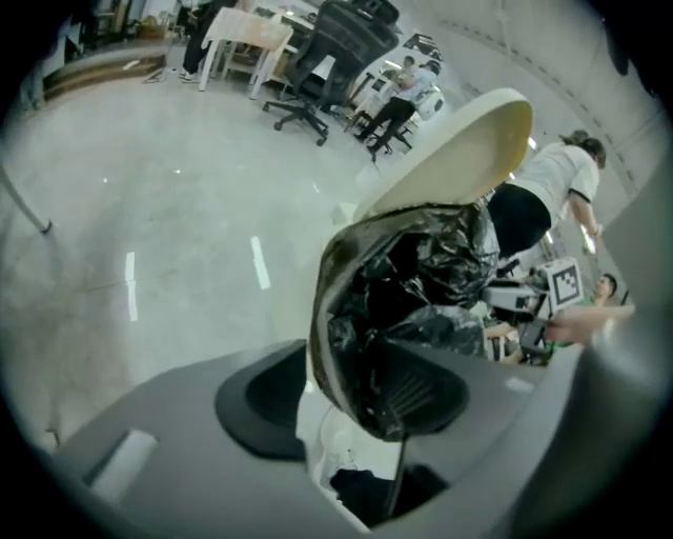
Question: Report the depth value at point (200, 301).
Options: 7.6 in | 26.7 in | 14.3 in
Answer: 14.3 in

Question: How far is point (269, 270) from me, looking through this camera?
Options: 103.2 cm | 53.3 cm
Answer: 53.3 cm

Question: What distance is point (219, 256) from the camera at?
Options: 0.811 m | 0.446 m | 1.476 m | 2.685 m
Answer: 0.446 m

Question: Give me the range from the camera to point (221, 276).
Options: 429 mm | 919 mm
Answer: 429 mm

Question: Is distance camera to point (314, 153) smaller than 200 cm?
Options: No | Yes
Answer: Yes

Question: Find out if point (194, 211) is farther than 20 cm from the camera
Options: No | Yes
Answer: Yes

